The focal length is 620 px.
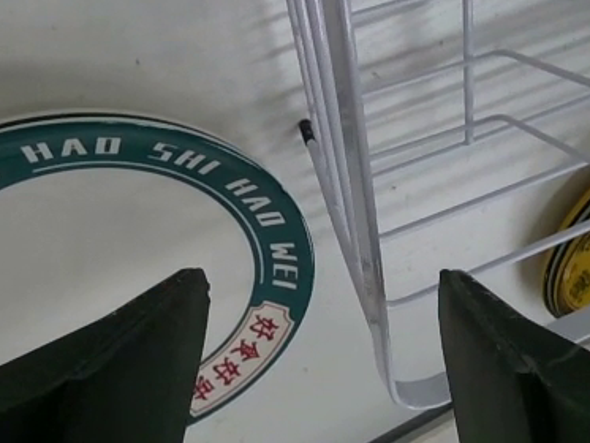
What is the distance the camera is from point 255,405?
36.2 centimetres

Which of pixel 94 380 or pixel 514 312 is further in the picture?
pixel 514 312

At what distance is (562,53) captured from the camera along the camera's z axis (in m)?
0.272

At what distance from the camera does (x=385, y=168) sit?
0.281 m

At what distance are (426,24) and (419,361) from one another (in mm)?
229

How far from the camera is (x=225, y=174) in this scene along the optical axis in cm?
23.2

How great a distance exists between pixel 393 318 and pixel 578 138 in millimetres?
142

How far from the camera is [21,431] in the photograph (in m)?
0.069

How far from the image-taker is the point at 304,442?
407 mm

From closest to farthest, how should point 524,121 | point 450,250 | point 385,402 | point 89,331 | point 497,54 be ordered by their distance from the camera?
point 89,331, point 497,54, point 524,121, point 450,250, point 385,402

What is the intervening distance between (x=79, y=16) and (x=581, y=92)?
0.228 meters

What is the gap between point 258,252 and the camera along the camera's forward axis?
26.7 cm

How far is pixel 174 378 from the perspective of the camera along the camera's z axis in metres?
0.126

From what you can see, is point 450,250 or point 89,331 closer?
point 89,331

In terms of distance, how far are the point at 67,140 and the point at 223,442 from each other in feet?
0.774

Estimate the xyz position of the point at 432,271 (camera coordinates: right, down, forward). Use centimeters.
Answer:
(7.7, 2.8, 34.0)

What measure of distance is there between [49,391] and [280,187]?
16.2 cm

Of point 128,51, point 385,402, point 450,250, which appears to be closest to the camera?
point 128,51

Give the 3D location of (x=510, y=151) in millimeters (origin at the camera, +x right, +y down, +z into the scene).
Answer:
(107, -35, 301)

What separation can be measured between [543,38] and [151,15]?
16.8cm

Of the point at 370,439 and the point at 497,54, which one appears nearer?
the point at 497,54

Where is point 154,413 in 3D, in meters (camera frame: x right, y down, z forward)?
(-0.025, 0.034, 0.113)

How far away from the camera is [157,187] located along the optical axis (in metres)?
0.235
